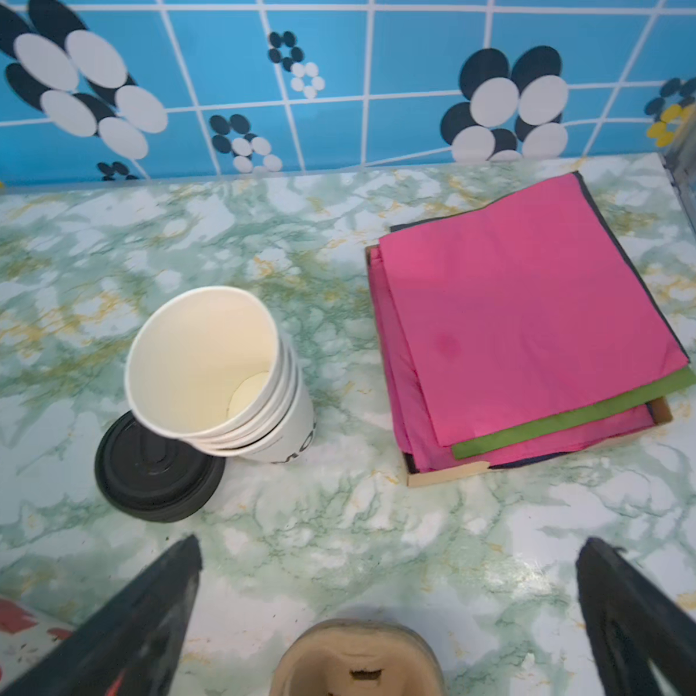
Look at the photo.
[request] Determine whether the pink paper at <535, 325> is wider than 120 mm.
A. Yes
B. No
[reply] A
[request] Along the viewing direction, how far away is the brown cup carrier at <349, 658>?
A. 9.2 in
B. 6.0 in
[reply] A
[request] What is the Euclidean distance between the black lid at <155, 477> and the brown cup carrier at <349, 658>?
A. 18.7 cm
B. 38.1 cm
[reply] A
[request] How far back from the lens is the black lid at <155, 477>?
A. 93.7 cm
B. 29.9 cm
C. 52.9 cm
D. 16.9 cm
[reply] B
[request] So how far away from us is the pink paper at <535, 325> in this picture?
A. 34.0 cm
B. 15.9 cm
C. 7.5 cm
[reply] A
